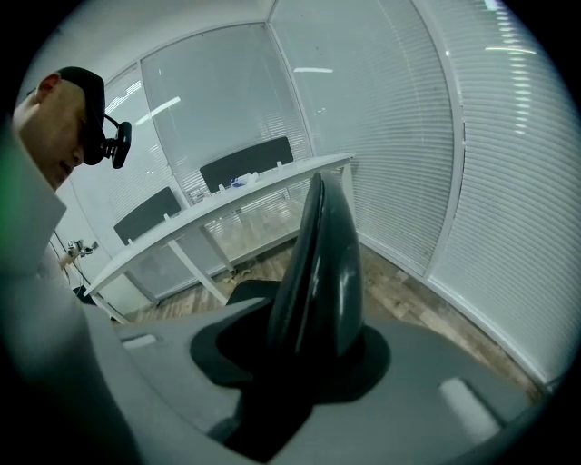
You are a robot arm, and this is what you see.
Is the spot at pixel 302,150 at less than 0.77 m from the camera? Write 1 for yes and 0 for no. 0
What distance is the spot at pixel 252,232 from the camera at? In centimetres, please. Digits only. 141.1
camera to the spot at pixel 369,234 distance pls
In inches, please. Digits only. 41.9
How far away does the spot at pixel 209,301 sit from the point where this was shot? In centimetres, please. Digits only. 108.8
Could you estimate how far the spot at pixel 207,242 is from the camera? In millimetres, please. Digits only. 1235
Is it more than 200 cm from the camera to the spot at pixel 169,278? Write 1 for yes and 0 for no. 0
